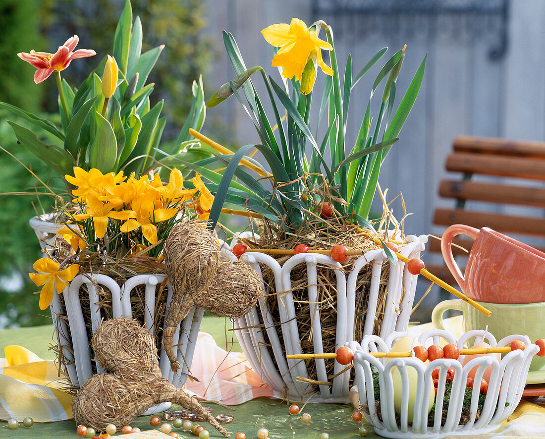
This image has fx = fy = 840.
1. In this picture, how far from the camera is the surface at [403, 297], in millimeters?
Approximately 802 millimeters
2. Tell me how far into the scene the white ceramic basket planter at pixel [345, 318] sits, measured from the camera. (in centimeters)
Approximately 77 centimeters
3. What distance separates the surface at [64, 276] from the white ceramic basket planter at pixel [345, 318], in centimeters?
Approximately 25 centimeters
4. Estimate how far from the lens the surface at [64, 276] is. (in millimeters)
Approximately 720 millimeters
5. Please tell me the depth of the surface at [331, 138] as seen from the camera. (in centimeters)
Approximately 82 centimeters
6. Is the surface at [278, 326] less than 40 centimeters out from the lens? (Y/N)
N
